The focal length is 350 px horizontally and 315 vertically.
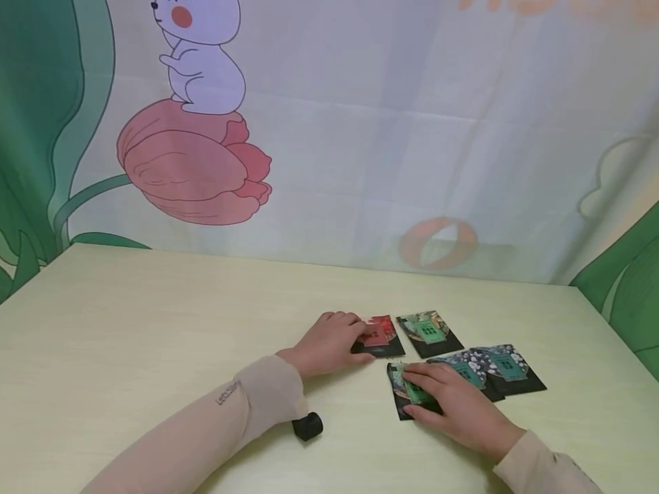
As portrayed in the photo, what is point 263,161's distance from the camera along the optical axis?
56.7cm

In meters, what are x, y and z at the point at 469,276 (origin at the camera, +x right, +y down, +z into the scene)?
(0.289, 0.069, 0.718)

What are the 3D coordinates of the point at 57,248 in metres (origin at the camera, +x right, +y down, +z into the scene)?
(-0.482, 0.002, 0.656)

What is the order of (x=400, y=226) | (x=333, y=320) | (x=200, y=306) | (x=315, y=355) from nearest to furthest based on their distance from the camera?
(x=315, y=355) → (x=333, y=320) → (x=200, y=306) → (x=400, y=226)

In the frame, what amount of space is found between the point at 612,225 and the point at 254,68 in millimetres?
666

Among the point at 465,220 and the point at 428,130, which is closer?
the point at 428,130

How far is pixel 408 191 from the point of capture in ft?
1.92

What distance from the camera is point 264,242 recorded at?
2.208 ft

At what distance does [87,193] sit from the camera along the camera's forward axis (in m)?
0.63

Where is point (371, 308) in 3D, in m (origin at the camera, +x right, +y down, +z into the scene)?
(0.072, 0.117, 0.609)

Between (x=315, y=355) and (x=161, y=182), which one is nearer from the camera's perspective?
(x=315, y=355)

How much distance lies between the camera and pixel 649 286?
0.54m

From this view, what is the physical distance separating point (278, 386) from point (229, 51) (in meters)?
0.46

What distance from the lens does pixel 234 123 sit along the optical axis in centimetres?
53.1

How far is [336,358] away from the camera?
1.484 feet

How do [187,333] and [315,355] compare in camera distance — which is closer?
[315,355]

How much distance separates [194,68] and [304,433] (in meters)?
0.53

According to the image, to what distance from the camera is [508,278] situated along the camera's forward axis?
0.72 meters

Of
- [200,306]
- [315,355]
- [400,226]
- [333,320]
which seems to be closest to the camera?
[315,355]

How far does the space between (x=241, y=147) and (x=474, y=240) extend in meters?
0.44

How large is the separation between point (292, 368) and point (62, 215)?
533 millimetres

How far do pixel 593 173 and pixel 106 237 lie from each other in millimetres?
870

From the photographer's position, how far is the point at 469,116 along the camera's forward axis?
50.4 centimetres
